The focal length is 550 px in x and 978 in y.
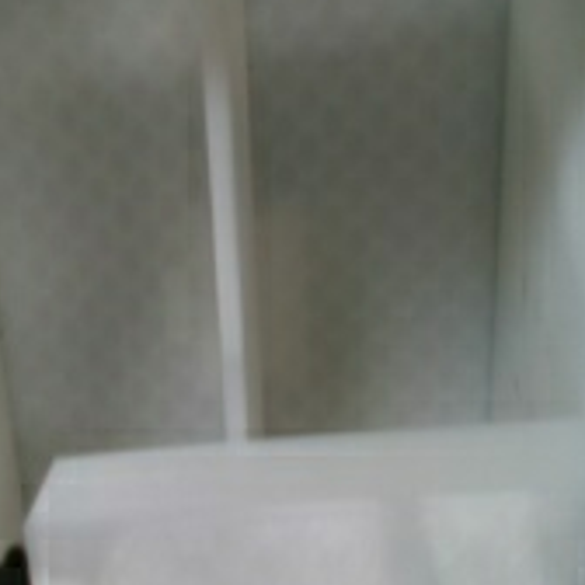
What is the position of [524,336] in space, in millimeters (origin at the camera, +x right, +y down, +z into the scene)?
(50, 5, 121)

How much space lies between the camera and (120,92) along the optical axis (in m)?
0.13

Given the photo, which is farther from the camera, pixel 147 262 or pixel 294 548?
pixel 147 262

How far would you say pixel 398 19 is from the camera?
124 mm

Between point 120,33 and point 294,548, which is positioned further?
point 120,33

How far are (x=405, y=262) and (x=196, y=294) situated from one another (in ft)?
0.17

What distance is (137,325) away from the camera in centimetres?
13.8

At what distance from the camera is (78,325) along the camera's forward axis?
13.8 centimetres

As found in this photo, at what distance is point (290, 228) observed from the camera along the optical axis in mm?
133

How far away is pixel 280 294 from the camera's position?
5.35 inches

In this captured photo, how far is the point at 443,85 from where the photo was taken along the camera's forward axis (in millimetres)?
127

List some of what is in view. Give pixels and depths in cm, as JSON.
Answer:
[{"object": "white tagged cabinet panel", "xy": [301, 537], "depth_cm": 8.5}]

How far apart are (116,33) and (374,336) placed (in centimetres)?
7.3

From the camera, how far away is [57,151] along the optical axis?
0.13m

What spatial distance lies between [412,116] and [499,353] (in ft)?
0.13

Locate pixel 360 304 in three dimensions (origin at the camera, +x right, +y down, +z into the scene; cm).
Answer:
(1.7, 0.2, 13.7)

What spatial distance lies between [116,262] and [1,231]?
28 millimetres
